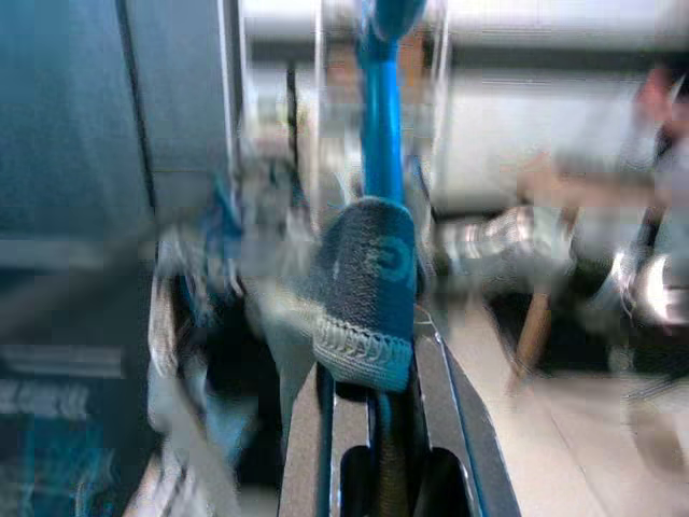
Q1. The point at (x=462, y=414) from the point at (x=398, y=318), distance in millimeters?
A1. 20 mm.

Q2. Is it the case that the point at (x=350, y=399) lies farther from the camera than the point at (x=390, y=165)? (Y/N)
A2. N.

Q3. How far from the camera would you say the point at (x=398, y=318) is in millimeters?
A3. 77 mm.

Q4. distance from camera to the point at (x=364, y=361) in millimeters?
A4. 74 mm.

